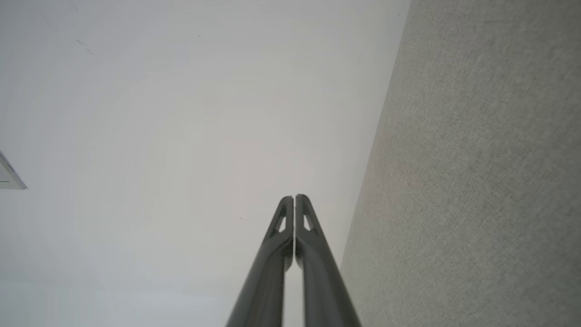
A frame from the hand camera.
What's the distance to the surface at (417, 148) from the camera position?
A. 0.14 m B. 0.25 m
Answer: B.
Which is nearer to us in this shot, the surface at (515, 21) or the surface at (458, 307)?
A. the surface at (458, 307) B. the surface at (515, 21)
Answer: B.
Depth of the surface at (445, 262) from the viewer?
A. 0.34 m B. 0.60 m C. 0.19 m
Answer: C.
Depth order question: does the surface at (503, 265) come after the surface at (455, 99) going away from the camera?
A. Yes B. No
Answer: B.
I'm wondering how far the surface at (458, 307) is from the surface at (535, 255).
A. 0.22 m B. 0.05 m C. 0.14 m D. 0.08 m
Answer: D.
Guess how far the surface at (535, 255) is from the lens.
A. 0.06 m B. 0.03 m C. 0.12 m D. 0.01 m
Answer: C.
